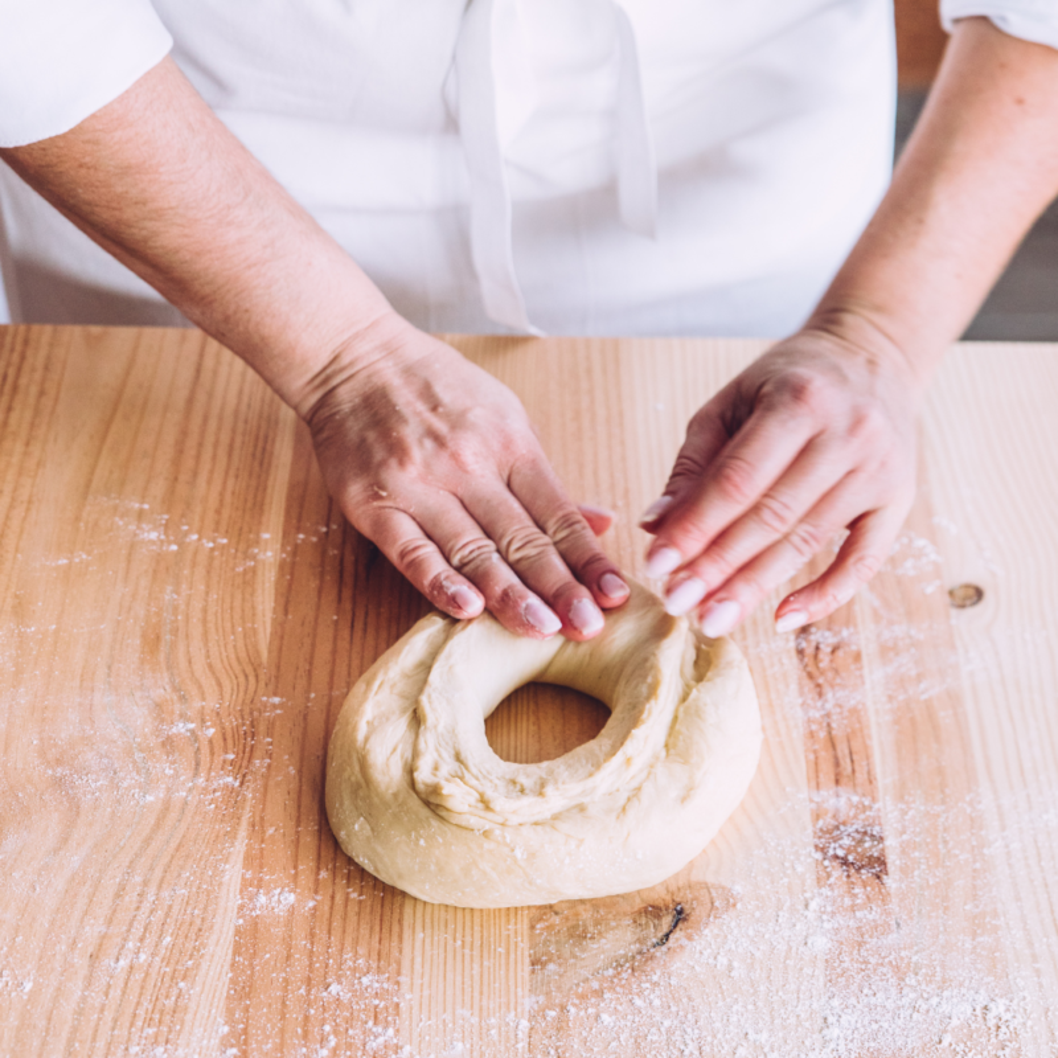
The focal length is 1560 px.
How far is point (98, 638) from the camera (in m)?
0.745
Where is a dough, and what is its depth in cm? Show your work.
Pixel: (545, 807)
Endpoints: (327, 795), (759, 724)
Size in the image = sqrt((759 - 327)**2 + (795 - 724)**2) = 438 px
Actual size ~ 19.0 cm
Distance from the camera = focal length * actual size / size in the image = 1560 * 19.0 / 438 = 67.7 cm
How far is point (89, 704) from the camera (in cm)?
72.5
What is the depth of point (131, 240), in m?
0.732
